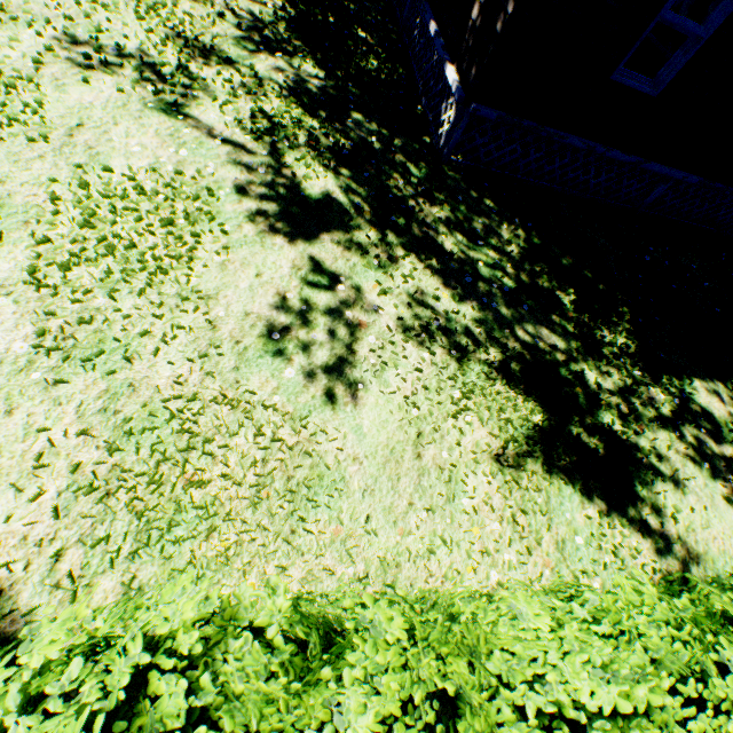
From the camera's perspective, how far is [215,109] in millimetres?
5574

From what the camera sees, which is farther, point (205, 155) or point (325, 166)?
point (325, 166)

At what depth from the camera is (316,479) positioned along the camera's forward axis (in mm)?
3445

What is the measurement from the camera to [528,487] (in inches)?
163

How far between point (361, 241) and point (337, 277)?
836 mm

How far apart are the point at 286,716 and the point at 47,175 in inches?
217

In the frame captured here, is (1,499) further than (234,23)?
No

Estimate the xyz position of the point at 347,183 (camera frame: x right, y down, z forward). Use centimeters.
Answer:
(-29, -284, 571)

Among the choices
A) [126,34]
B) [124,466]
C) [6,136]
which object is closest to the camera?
[124,466]

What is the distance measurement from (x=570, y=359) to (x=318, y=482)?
4092 mm

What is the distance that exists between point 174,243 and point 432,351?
3233mm

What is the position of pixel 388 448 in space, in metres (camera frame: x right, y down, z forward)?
(0.23, 0.86, 3.85)

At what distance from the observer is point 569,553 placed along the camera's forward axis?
392cm

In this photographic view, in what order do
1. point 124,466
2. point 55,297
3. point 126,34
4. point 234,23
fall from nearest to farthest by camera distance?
point 124,466 < point 55,297 < point 126,34 < point 234,23

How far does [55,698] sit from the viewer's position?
1.17 meters

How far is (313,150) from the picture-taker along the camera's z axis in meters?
5.78

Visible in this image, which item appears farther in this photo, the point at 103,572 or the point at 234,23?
the point at 234,23

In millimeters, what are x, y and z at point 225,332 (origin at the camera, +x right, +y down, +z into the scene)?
(-1503, -359, 3895)

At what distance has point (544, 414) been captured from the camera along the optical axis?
4.73 meters

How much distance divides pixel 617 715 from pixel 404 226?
18.0ft

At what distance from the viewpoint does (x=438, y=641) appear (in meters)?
1.65

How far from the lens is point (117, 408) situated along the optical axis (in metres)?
3.24

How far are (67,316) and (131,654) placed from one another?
10.7 feet
